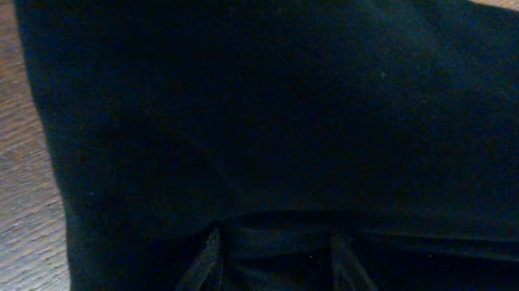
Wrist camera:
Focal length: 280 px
<question>Still short of the dark cloth near column 287, row 104 after the jaws advance 2 centimetres straight ahead?</question>
<answer>Yes</answer>
<question>Is the robot's tool lined up with the dark cloth near column 287, row 104, allowing 2.2 centimetres of error?</question>
<answer>No</answer>
